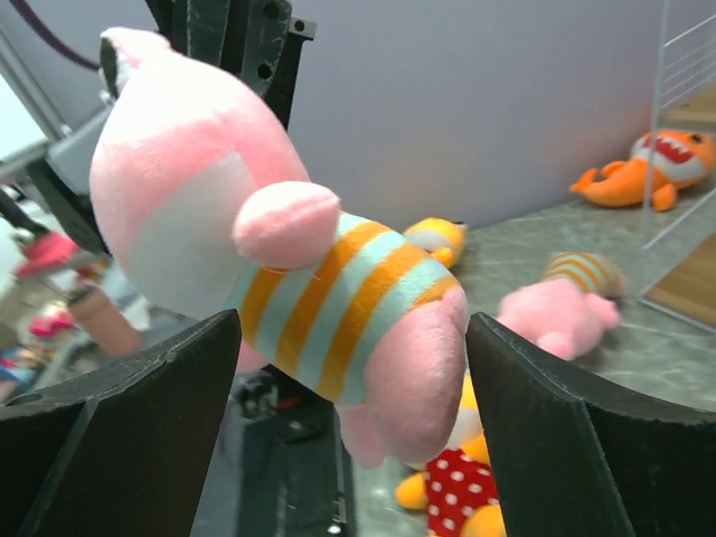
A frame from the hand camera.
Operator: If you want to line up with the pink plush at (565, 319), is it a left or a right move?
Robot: right
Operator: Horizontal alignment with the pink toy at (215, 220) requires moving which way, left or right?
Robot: left
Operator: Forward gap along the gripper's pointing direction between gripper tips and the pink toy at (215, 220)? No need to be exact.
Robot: around 2 cm
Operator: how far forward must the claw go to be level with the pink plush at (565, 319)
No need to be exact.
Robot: around 19 cm
